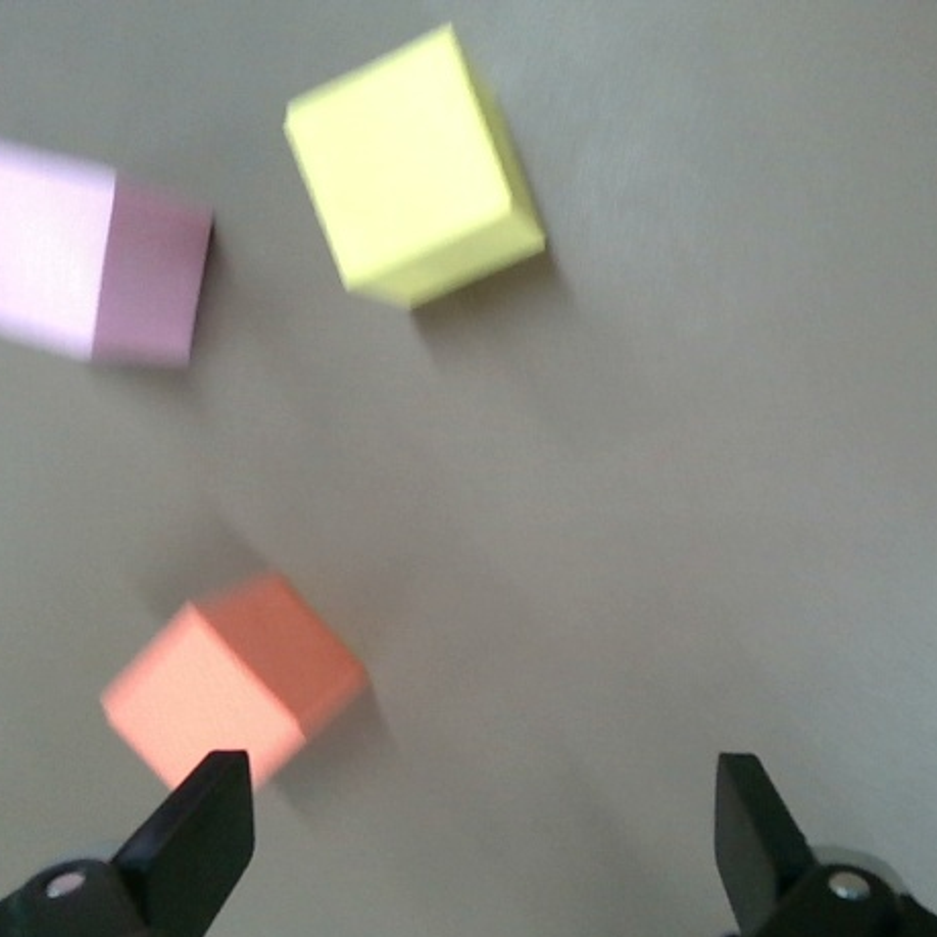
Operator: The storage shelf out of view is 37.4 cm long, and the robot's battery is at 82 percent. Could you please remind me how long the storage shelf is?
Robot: 37.4 cm
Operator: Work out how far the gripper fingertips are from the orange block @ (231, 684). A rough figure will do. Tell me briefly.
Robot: Around 6 inches, I'd say.
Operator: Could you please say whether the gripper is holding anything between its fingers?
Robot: No, the gripper is open and is not holding anything between its fingers.
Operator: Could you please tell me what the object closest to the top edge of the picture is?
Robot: It is a yellow block shaped like a cube.
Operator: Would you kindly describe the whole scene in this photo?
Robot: Three blocks, one yellow, one pinkish purple and one orange, rest on a plain grey surface. The two dark fingers of an open gripper reach in from the bottom corners, and the left one partly covers the orange block.
